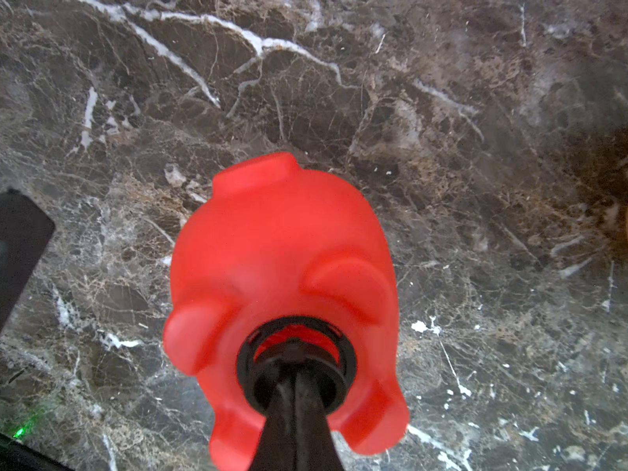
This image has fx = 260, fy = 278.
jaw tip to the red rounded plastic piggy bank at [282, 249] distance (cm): 4.7
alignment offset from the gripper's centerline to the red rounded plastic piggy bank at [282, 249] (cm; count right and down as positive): -0.5, -4.4
